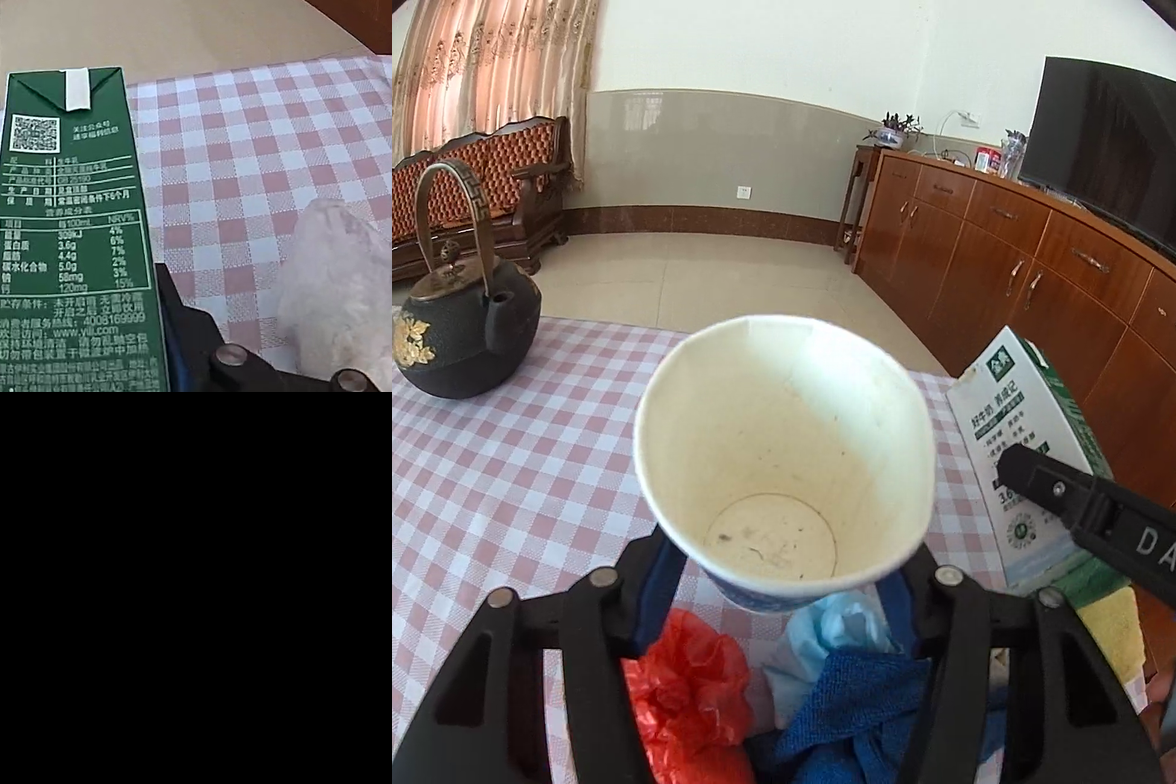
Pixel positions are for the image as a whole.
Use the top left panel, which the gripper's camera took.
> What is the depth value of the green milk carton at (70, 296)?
8.6 centimeters.
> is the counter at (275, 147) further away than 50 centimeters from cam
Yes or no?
No.
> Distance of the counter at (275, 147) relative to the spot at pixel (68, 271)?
18.8 centimeters.
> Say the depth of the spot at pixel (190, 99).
29.0 centimeters.
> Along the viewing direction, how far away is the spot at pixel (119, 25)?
133.0 centimeters.
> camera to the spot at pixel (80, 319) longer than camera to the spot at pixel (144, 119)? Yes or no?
No.
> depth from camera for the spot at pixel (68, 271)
8.9 centimeters.
